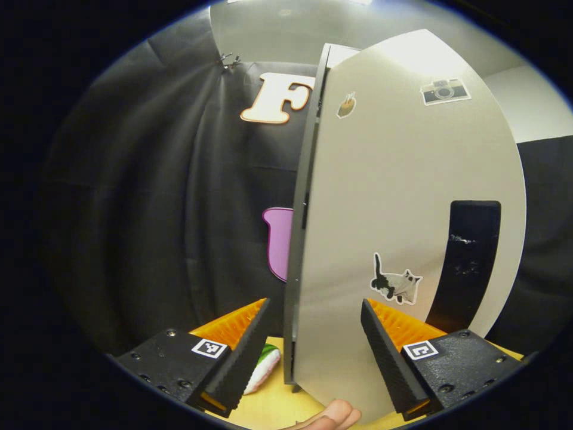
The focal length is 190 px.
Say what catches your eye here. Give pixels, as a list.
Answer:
- green striped toy [262,366]

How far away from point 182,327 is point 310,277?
0.563 m

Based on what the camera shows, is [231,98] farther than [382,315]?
Yes

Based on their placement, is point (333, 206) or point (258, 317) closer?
point (258, 317)

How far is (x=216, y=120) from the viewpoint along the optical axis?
61.6 cm

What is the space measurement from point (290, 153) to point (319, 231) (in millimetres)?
450

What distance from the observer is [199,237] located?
60.1 centimetres

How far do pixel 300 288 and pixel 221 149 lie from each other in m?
0.587

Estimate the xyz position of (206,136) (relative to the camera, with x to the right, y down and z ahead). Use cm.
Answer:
(-30.5, -32.2, 60.6)

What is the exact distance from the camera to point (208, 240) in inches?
24.69

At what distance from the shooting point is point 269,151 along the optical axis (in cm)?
61.4

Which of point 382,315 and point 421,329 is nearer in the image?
point 421,329

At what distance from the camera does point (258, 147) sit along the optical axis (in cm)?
61.5

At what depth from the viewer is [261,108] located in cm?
60.0

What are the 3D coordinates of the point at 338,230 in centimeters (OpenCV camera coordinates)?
(5.9, 2.1, 21.3)

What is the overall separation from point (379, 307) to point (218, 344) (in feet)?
0.343

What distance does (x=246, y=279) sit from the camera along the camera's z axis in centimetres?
64.0

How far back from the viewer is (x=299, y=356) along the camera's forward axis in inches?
9.89
